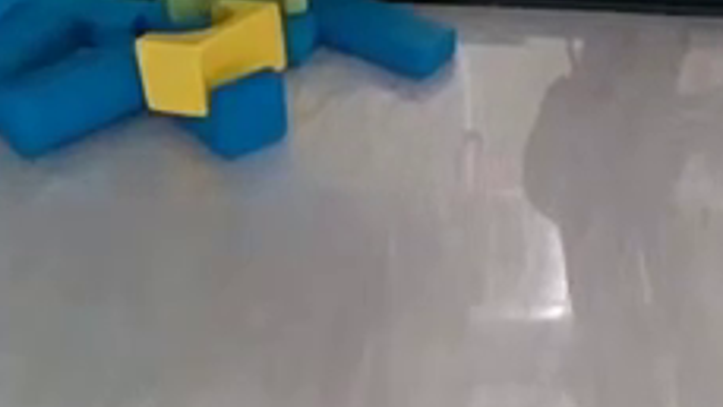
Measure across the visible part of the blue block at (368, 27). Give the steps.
Physical span ≈ 7.0 cm
Opposite edges: (310, 5), (449, 59)
Apparent span = √((449 − 310)² + (59 − 5)²) = 149 px
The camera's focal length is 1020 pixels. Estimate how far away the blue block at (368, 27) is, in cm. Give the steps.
Distance = focal length × physical span ÷ apparent span = 1020 × 7.0 ÷ 149 = 47.9 cm
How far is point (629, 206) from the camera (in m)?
0.410
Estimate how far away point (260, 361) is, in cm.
33.8
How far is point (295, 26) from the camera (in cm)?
45.6
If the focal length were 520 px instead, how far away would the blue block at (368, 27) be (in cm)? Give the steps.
Distance = focal length × physical span ÷ apparent span = 520 × 7.0 ÷ 149 = 24.4 cm
